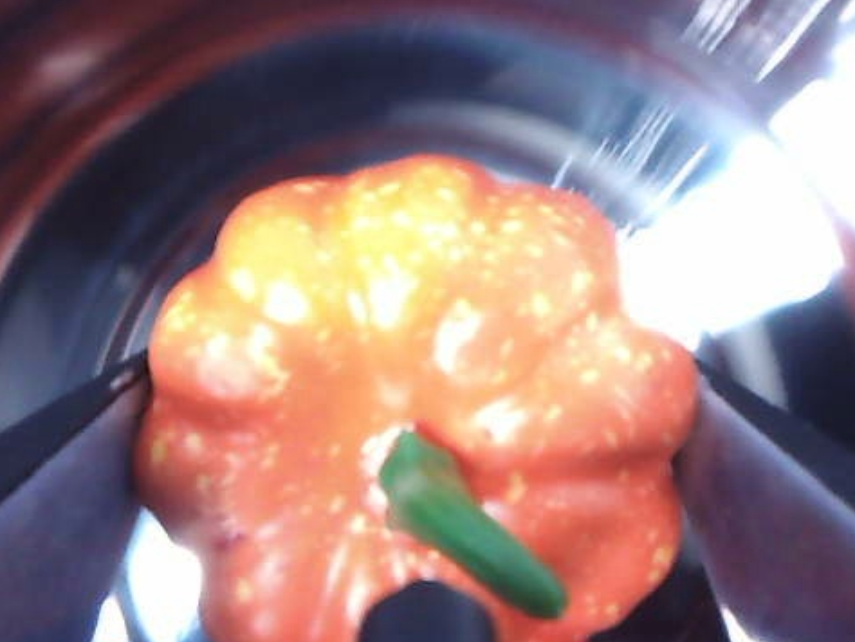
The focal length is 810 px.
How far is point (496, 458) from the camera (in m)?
0.101
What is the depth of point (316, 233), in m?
0.112
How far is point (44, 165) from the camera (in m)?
0.170
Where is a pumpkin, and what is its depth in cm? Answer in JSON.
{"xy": [417, 359], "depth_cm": 10.3}
